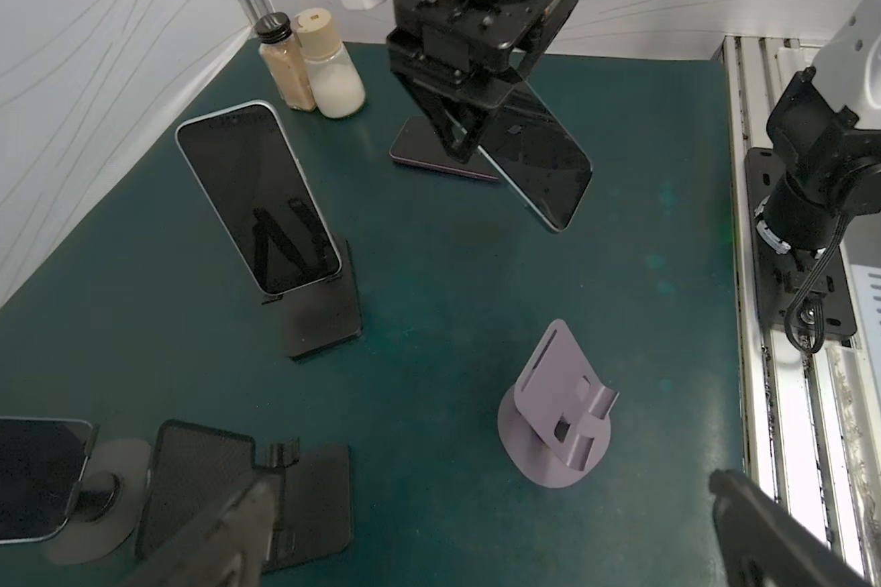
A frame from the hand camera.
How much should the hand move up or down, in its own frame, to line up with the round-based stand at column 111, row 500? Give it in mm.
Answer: 237 millimetres down
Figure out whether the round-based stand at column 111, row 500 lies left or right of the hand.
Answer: left
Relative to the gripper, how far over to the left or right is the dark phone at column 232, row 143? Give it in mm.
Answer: 185 millimetres to the left
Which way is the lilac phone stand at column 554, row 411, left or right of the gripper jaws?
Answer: right
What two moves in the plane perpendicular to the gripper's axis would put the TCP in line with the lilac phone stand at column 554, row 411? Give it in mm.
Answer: 43 millimetres to the right / 127 millimetres down
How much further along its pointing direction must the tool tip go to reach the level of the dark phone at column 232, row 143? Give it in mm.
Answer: 267 millimetres
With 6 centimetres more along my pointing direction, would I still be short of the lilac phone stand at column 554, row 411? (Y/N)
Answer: Y
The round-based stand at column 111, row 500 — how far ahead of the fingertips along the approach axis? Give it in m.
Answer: 0.170 metres
